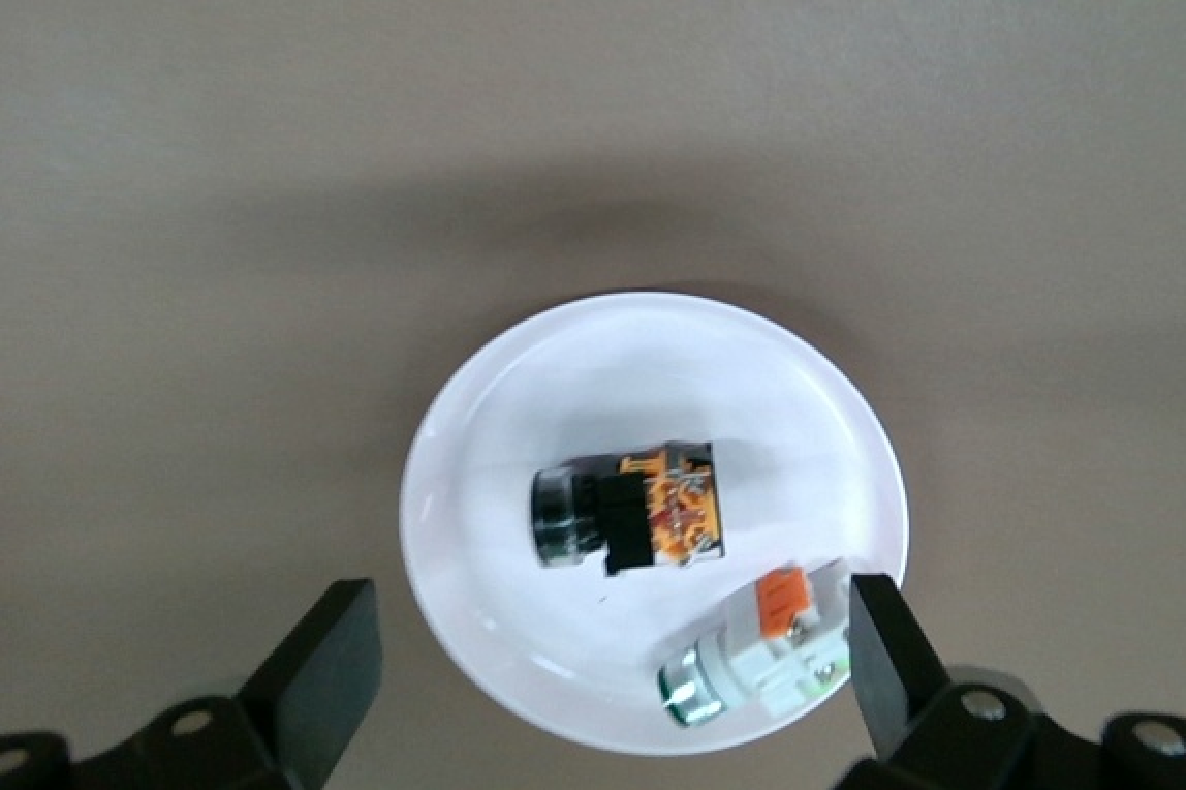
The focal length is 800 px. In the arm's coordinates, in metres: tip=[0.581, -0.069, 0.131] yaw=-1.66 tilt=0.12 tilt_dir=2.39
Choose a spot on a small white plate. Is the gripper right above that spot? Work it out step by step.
Small white plate: at (631, 369)
Going straight down, the gripper lands at: (658, 388)
Error right in the image ~ -0.010 m
Error up in the image ~ 0.007 m
Image right, in the arm's axes = (cos(yaw), sin(yaw)) = (cos(-1.66), sin(-1.66)) = (-0.089, -0.996)
Image up, in the arm's axes = (-sin(yaw), cos(yaw)) = (0.996, -0.089)
Move = error right * image right + error up * image up = -0.010 * (-0.089, -0.996) + 0.007 * (0.996, -0.089) = (0.008, 0.009) m
Target = tip + move = (0.581, -0.069) + (0.008, 0.009) = (0.589, -0.060) m
Length of the move = sqrt(0.008**2 + 0.009**2) = 0.012 m
Lined up (within 0.02 m)? 0.012 < 0.02, so yes
